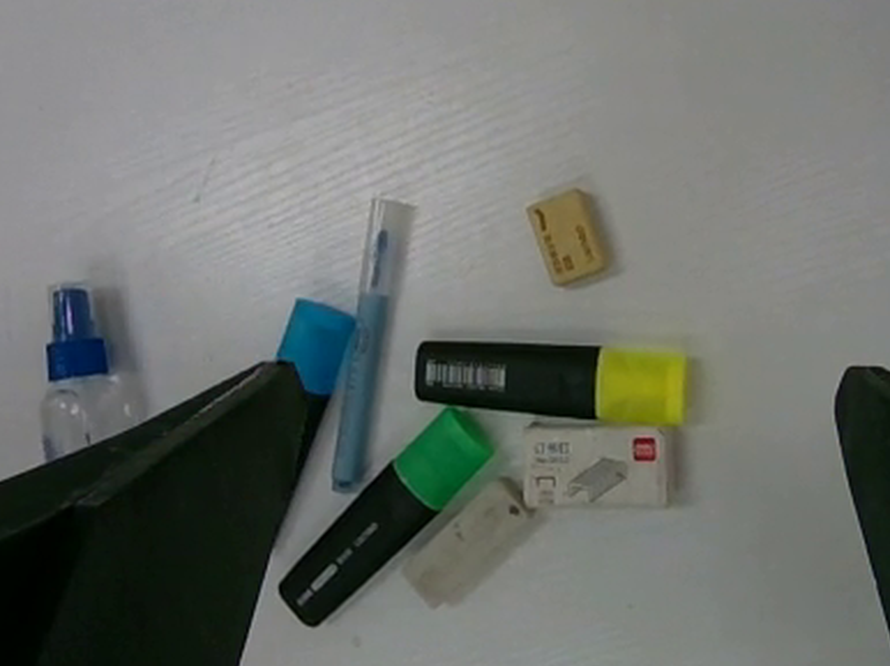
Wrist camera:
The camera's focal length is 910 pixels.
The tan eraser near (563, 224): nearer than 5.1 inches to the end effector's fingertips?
no
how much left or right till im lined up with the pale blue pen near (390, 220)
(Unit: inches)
2.8 to the left
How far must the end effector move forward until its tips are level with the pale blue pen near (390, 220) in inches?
6.7
